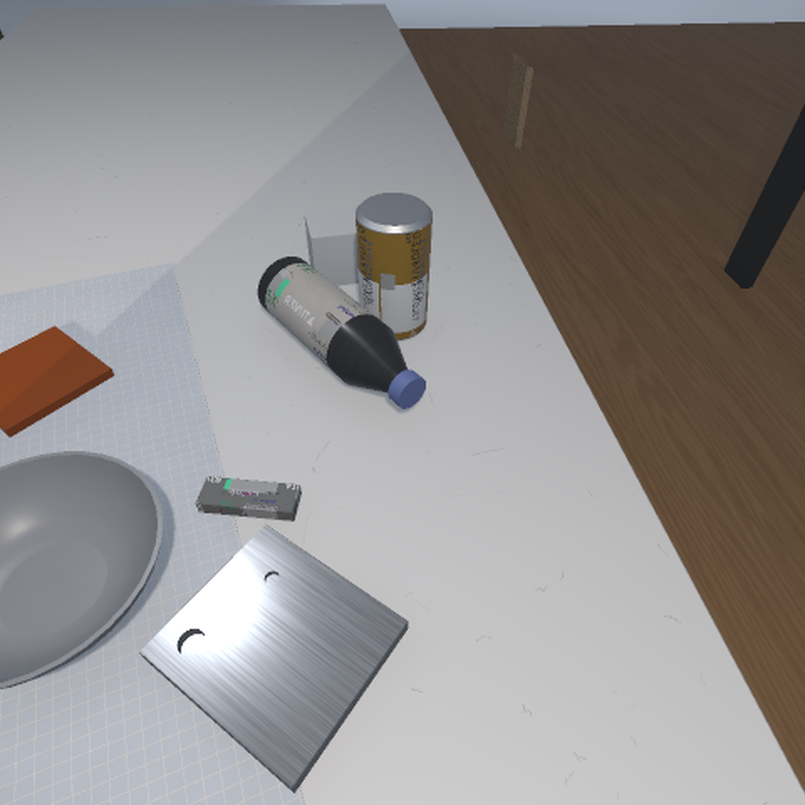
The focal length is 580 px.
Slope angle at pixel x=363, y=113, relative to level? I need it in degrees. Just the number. 0
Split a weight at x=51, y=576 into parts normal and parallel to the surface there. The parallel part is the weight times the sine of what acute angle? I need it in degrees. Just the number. 0
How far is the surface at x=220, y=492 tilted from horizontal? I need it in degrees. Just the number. 0
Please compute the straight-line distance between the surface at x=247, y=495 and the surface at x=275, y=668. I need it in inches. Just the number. 5
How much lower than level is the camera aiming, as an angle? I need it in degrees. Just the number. 46
